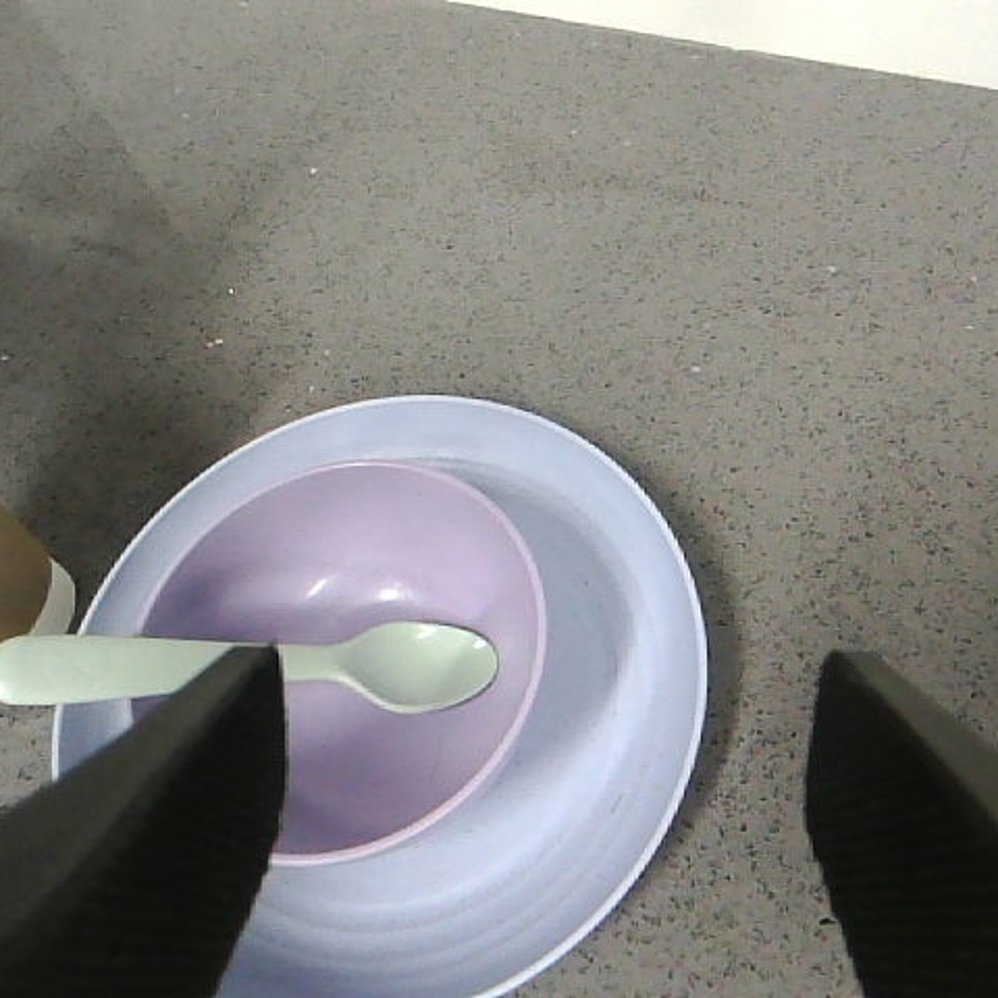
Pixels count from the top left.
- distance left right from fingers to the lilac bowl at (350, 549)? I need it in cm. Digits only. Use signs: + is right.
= -7.4
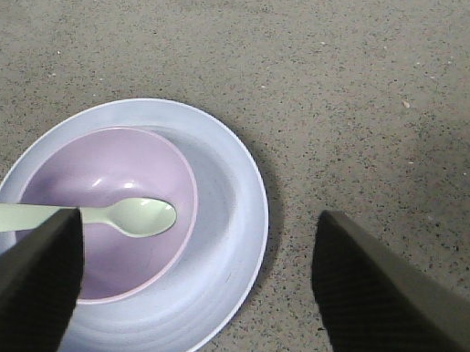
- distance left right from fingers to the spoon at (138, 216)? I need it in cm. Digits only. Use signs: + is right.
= -4.8
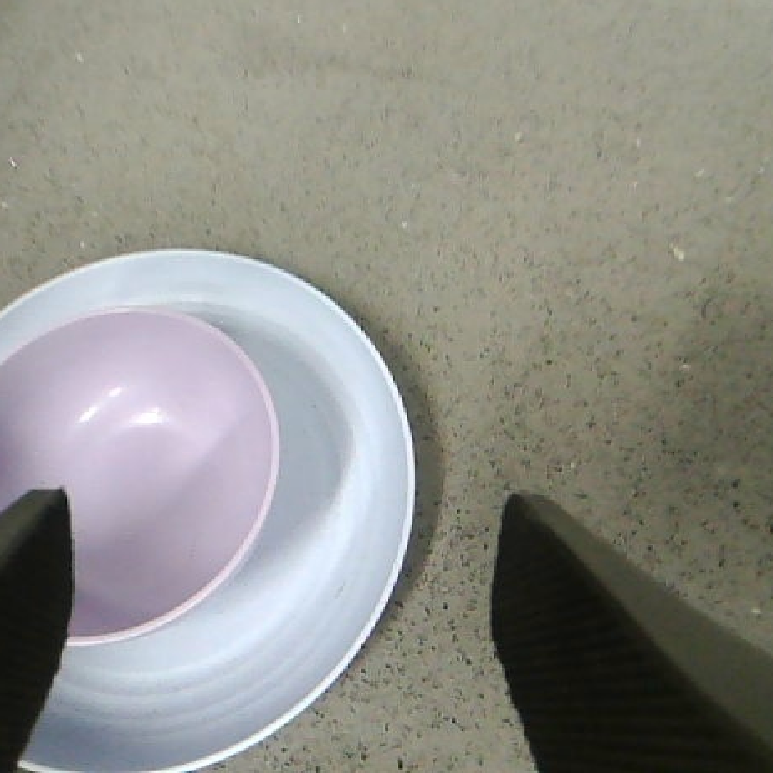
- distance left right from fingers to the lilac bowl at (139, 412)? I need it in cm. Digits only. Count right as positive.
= -6.5
